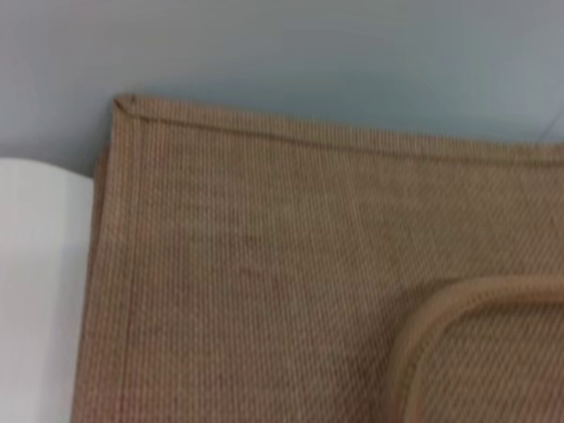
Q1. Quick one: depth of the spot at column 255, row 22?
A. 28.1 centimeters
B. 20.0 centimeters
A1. A.

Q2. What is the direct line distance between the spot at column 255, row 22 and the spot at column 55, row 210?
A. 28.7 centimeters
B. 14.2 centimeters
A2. B.

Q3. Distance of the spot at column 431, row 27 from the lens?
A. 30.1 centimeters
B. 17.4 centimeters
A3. A.

